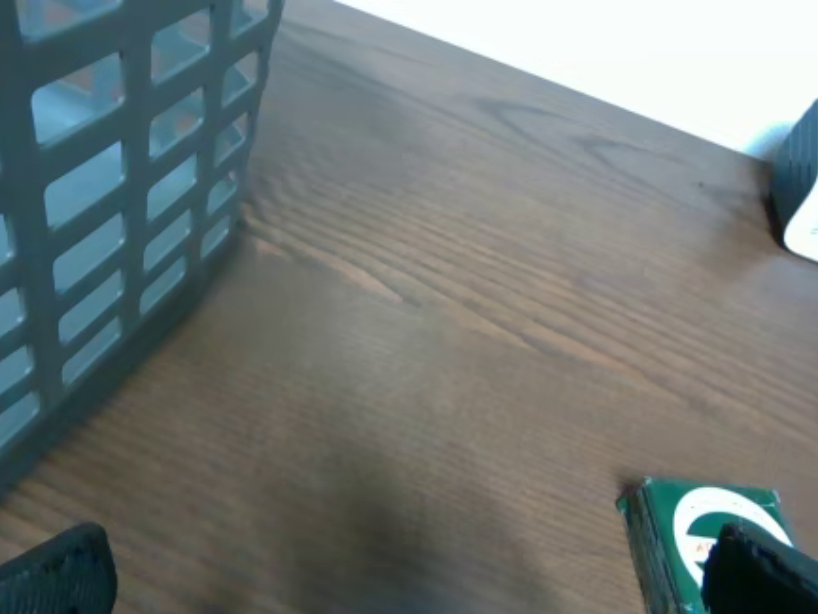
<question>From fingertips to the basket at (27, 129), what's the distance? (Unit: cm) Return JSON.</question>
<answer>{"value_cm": 10.8}</answer>
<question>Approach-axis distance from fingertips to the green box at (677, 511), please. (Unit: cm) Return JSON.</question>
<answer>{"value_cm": 12.1}</answer>
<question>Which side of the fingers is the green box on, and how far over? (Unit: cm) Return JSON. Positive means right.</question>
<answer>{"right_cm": 10.9}</answer>
